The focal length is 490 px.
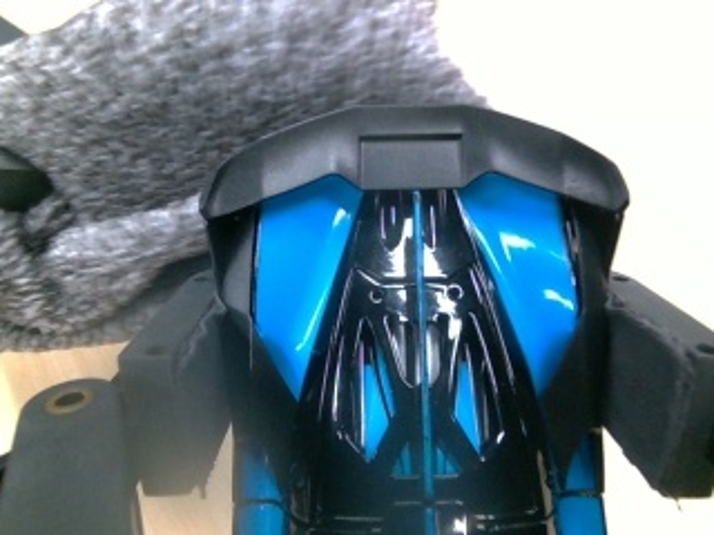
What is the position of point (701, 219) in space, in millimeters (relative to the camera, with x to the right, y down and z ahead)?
(148, -21, 205)

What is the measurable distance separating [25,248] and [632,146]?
0.814 ft

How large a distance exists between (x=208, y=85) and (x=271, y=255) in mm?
40

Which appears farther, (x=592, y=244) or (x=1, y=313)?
(x=1, y=313)

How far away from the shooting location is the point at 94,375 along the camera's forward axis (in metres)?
0.19

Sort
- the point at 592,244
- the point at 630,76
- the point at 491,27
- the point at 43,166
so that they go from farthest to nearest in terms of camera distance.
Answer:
the point at 491,27 > the point at 630,76 > the point at 43,166 > the point at 592,244

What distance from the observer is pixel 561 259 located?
7.5cm

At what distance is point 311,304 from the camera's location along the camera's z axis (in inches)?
3.04

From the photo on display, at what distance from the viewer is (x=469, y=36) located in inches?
11.78

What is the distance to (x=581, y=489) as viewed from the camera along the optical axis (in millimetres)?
73

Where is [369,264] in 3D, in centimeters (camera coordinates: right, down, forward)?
(0.2, -0.1, 7.8)

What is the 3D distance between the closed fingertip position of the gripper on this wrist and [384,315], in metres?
0.04

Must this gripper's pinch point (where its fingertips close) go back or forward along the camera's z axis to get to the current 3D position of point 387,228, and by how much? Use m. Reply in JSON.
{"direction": "back", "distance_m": 0.034}

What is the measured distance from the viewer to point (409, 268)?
77 mm

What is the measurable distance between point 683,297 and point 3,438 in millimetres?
266

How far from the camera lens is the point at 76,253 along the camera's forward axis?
10.6 centimetres

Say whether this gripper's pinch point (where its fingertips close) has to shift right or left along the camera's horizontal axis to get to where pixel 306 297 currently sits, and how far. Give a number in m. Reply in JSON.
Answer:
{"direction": "left", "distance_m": 0.018}

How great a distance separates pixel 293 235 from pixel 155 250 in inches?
1.91

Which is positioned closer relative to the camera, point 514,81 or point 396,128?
point 396,128

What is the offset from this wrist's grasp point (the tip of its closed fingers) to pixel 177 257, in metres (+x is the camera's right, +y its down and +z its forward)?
(-0.053, -0.009, 0.004)

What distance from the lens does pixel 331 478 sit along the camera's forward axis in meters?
0.08

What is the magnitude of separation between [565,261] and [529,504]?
3.8 centimetres

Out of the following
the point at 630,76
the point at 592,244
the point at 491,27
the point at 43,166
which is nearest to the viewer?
the point at 592,244

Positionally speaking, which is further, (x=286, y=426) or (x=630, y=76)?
(x=630, y=76)

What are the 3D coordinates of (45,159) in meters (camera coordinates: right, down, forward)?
(-0.062, -0.021, 0.096)

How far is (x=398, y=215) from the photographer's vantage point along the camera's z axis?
0.256 feet

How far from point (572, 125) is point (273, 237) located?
0.22 m
